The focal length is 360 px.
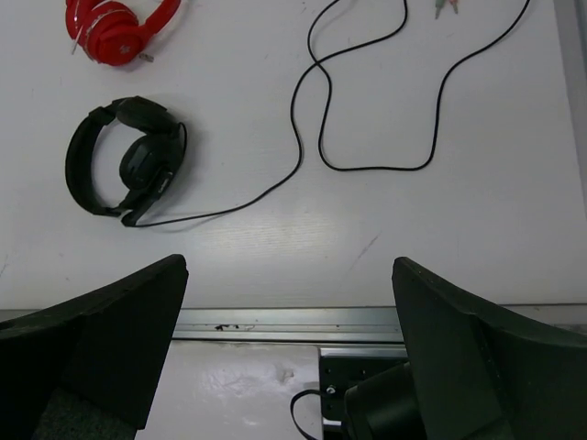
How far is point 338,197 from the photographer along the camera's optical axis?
0.449m

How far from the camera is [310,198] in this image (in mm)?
459

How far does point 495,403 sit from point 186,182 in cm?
49.5

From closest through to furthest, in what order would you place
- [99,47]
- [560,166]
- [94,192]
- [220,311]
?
[560,166] < [220,311] < [99,47] < [94,192]

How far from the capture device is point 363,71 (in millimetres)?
459

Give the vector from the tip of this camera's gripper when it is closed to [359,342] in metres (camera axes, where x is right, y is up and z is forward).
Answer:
(0.074, -0.127, 0.272)

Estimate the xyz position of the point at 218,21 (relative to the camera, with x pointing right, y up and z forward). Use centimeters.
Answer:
(-12.3, 29.1, 53.0)

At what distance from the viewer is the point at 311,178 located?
462 millimetres

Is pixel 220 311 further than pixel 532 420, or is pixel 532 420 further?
pixel 220 311

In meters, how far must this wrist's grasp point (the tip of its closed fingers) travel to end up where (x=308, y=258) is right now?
0.304

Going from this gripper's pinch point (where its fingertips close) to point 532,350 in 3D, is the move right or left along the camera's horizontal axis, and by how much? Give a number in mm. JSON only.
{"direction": "right", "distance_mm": 44}

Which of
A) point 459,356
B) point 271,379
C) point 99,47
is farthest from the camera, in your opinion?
point 99,47

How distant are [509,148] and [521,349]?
1.331 ft

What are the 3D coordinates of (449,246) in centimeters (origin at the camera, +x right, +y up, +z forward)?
(16.8, -3.3, 40.7)

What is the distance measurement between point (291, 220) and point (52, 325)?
391 mm

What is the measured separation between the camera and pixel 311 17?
19.22 inches

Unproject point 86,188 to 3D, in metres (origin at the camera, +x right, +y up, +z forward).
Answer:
(-0.329, 0.044, 0.546)

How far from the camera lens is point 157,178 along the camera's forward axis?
478mm

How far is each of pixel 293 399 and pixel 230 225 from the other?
0.760ft

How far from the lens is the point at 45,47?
0.625 meters

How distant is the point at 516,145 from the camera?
40.0 centimetres

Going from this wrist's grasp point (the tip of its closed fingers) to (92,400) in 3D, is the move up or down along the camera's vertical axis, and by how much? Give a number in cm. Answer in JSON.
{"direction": "down", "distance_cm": 2.4}

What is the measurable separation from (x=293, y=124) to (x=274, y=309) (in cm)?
24.2

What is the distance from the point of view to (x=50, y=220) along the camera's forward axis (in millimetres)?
577

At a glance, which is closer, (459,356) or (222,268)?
(459,356)

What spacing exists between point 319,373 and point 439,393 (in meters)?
0.353

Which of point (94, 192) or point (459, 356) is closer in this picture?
point (459, 356)
